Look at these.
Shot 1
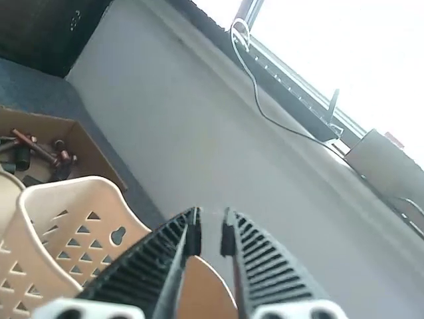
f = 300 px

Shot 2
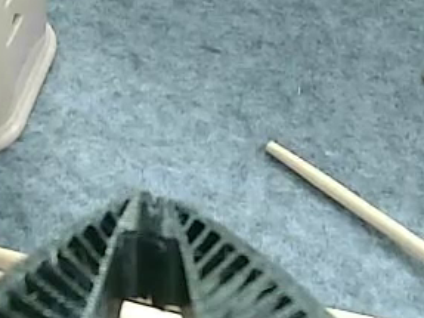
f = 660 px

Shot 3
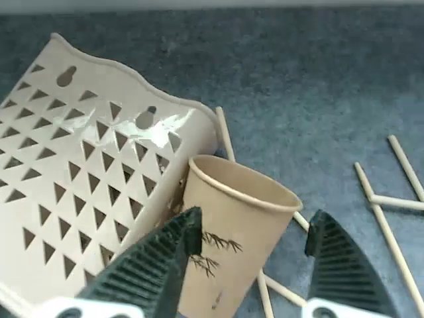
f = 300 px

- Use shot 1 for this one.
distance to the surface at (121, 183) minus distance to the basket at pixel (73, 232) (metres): 0.194
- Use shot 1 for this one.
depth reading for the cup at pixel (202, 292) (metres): 0.202
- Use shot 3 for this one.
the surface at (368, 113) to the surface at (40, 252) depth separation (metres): 0.087
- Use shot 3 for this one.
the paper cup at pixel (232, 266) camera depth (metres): 0.169
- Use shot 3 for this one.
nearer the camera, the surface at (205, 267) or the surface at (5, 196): surface at (205, 267)
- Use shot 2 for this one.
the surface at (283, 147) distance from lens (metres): 0.252
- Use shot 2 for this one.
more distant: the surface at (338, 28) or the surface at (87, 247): surface at (338, 28)
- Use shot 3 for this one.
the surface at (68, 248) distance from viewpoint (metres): 0.183
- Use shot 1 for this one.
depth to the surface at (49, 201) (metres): 0.194
